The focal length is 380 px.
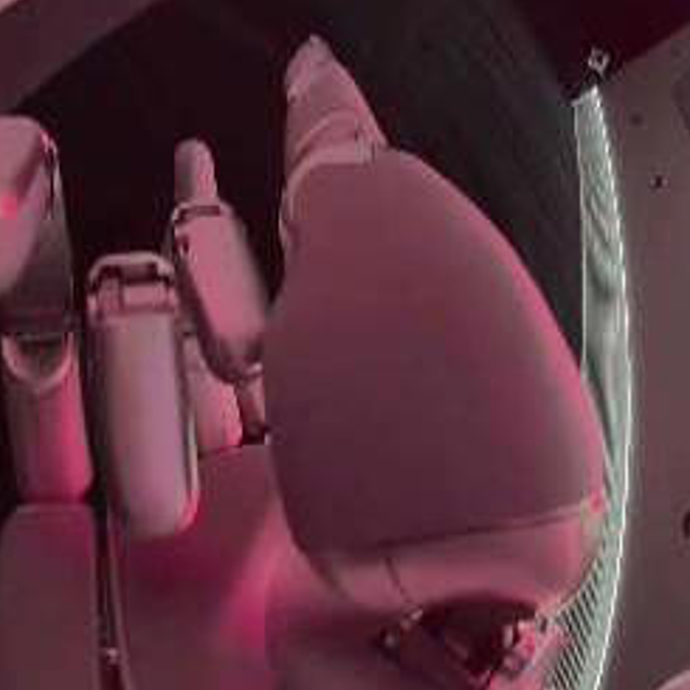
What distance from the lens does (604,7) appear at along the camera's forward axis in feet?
6.296

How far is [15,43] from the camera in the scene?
0.142 meters

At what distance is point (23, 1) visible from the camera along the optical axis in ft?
0.410

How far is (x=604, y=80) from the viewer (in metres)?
2.210
